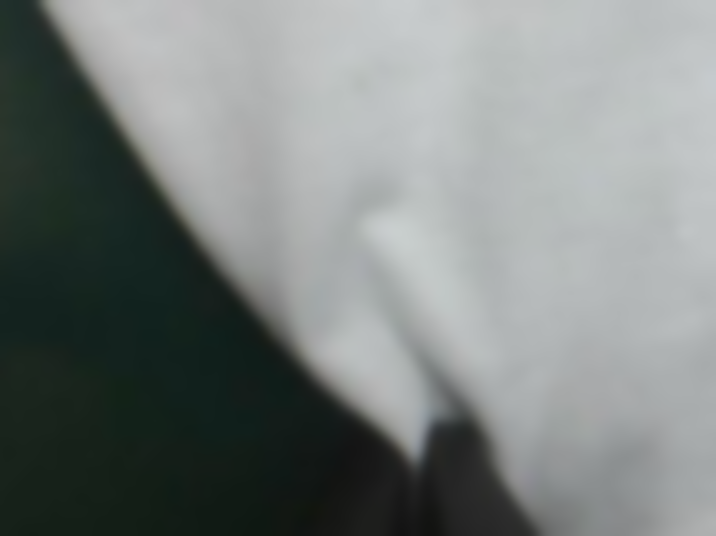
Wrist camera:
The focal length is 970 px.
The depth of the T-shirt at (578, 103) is 10.3 centimetres.
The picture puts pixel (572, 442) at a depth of 11.1 centimetres.
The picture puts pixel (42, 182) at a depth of 9.7 centimetres.
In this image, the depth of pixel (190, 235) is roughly 10.1 centimetres.
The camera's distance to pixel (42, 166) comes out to 9.7 centimetres.
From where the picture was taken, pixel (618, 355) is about 10.8 centimetres away.
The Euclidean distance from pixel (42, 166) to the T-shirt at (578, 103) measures 5.5 centimetres.
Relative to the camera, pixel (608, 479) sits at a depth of 11.2 centimetres.
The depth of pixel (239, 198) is 10.0 centimetres.
